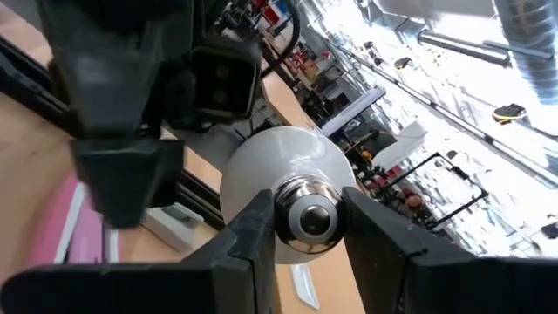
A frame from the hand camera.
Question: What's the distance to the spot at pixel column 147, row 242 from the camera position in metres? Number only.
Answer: 0.37

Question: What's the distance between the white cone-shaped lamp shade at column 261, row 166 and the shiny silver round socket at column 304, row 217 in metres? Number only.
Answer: 0.04

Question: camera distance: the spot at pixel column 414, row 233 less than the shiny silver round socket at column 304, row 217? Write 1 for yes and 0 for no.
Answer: 1

